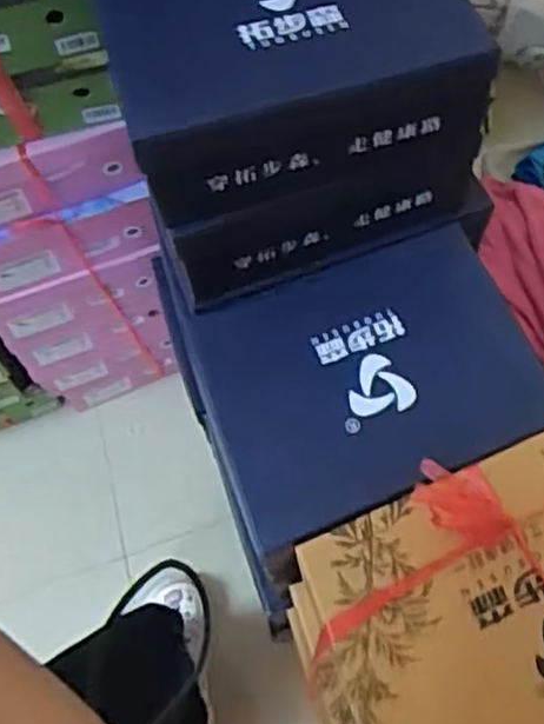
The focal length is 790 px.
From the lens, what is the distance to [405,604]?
634mm

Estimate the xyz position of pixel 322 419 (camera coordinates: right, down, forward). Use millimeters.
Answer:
(45, 49, 714)

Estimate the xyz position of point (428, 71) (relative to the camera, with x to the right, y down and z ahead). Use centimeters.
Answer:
(11.9, -22.3, 57.5)

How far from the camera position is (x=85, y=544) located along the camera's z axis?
4.790 feet

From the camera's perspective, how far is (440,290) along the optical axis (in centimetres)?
75.1

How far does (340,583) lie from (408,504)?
7.9 cm

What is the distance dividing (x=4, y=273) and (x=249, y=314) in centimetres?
43.7

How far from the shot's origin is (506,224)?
99.6 centimetres

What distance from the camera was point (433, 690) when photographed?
611 millimetres

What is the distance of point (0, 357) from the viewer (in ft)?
3.99

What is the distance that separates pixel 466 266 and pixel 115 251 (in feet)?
1.73

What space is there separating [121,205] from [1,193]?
14.4cm

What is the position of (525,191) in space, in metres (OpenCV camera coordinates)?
(0.353, -0.235, 1.052)

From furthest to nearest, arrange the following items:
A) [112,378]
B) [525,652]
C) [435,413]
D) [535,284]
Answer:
1. [112,378]
2. [535,284]
3. [435,413]
4. [525,652]

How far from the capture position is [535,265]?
0.97 meters

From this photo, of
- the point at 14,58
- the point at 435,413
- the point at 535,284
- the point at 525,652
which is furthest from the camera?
the point at 535,284

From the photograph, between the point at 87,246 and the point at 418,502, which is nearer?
the point at 418,502

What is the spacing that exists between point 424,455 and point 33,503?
98.6 cm

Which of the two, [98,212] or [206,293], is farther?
[98,212]

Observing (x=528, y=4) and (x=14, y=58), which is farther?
(x=528, y=4)

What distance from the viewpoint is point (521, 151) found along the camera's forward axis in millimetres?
1130

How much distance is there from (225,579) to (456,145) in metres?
0.91

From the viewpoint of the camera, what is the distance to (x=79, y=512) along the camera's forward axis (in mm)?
1482
